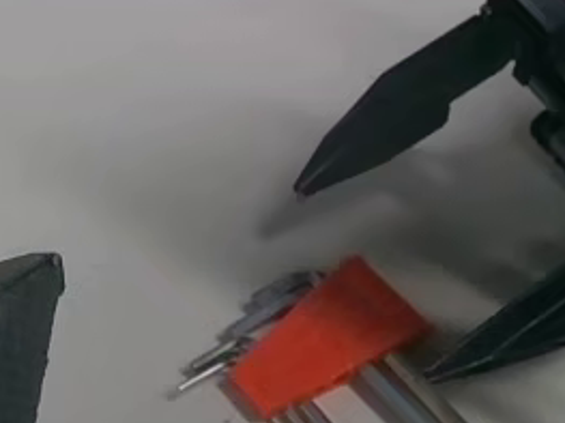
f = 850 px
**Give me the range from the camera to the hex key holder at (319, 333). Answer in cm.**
22.3

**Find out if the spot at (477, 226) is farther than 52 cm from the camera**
No.

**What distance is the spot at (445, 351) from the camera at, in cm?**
22.6

